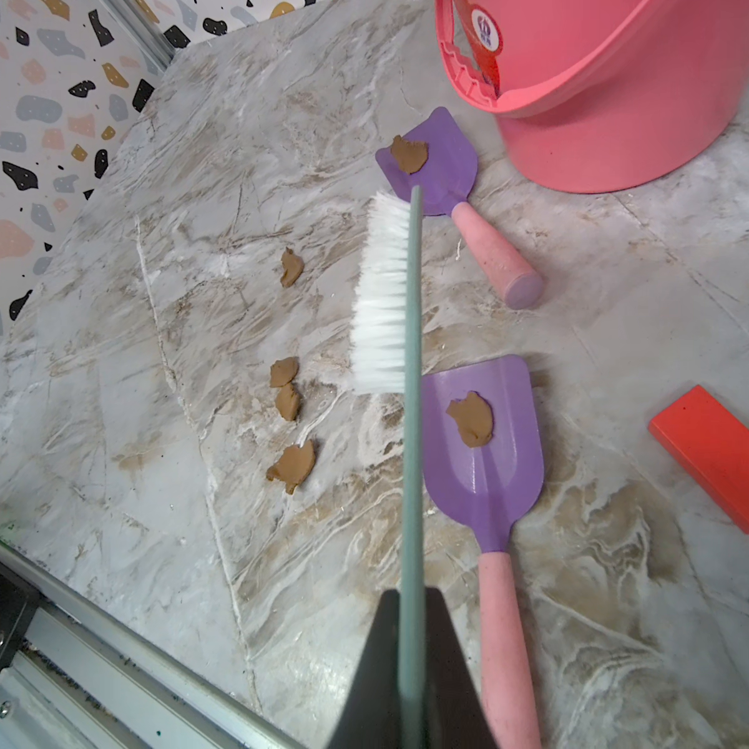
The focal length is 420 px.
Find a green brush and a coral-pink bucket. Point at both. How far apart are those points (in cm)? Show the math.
Green brush: at (386, 292), depth ≈ 12.4 cm
Coral-pink bucket: at (618, 97), depth ≈ 22.0 cm
Gap in the image plane ≈ 16.1 cm
Depth gap = 22.0 − 12.4 = 9.6 cm
Total distance = √(gap in the image plane² + depth gap²) = √(16.1² + 9.6²) = 18.7 cm
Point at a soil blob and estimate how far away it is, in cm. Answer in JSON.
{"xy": [409, 153], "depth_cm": 35.5}
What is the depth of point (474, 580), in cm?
22.8
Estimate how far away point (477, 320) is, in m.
0.290
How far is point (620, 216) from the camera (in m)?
0.278
